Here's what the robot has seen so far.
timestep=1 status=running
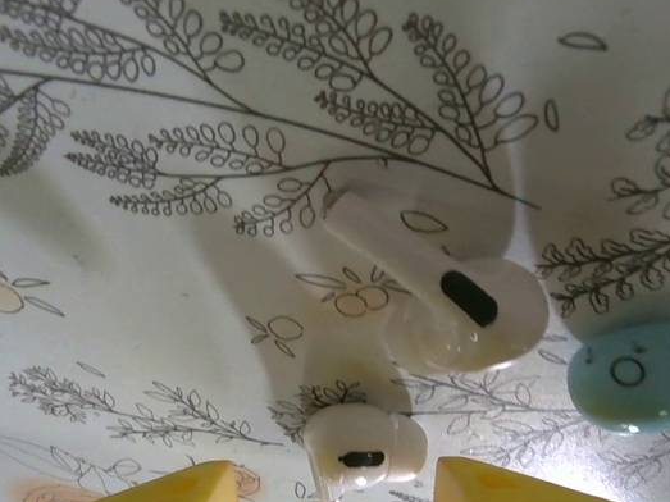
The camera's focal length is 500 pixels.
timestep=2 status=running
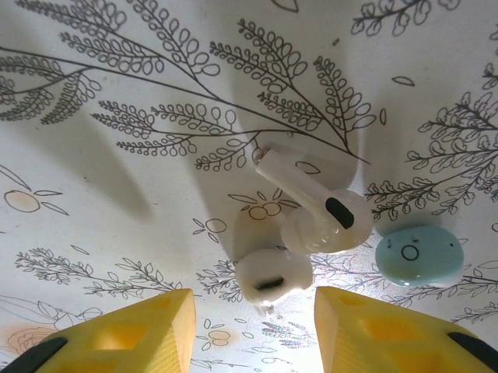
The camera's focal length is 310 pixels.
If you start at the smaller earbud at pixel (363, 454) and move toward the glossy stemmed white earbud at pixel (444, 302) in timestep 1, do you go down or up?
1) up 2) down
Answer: 1) up
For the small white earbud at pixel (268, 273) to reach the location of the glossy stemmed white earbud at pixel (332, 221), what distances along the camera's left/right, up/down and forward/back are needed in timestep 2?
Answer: right by 0.5 in / up by 0.7 in / back by 1.0 in
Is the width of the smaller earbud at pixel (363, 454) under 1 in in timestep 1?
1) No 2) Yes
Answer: 2) Yes
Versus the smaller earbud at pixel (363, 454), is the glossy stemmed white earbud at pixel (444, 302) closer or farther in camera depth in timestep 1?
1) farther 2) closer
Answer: 2) closer
